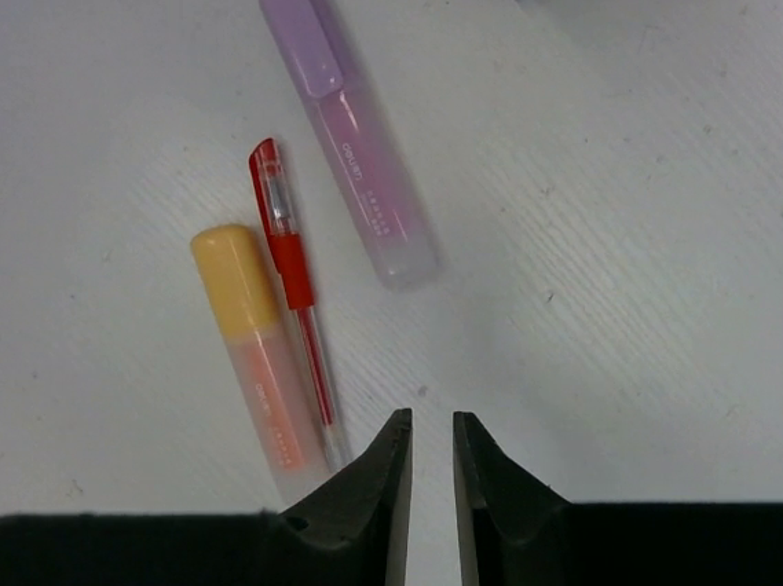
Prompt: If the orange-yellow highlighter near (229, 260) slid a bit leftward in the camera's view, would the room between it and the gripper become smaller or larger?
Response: larger

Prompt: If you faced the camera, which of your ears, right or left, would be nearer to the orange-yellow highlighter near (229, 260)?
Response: right

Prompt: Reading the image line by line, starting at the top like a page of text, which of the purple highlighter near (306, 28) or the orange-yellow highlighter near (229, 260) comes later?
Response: the orange-yellow highlighter

